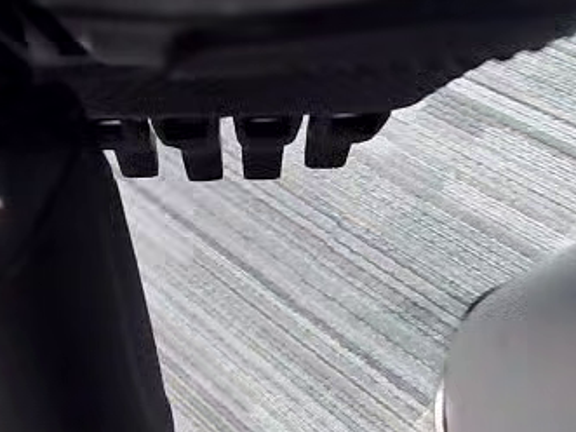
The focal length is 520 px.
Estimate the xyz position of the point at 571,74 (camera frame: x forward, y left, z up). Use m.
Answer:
(0.581, -0.275, 0.138)

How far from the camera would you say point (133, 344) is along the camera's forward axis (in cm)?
6.4

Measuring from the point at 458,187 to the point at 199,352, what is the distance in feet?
1.117

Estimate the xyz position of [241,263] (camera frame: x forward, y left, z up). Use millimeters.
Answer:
(626, 57, -59)

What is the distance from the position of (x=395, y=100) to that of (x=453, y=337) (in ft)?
1.690

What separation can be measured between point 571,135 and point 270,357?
37.7 cm

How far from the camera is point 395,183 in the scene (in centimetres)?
60.1

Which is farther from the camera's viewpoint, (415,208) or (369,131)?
(415,208)

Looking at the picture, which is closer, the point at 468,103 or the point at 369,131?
the point at 369,131

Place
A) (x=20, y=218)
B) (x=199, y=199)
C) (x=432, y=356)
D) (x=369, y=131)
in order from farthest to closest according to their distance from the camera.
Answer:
1. (x=199, y=199)
2. (x=432, y=356)
3. (x=369, y=131)
4. (x=20, y=218)

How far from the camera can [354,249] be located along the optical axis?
596 mm

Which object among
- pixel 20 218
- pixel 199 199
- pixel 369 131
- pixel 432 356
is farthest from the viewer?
pixel 199 199

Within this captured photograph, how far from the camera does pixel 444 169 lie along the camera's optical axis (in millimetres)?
590

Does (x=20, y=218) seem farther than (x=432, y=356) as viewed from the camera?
No

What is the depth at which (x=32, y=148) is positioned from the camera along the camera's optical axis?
49 millimetres

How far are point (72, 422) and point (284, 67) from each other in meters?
0.045

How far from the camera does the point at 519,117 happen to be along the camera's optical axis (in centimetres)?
58.4

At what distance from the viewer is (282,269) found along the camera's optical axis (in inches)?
24.09

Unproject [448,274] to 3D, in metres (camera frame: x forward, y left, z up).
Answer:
(0.566, -0.159, -0.061)

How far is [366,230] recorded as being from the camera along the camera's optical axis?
1.958 feet

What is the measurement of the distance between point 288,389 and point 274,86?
0.555 metres

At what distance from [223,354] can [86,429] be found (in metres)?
0.574

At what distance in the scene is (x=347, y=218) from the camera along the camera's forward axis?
1.988ft
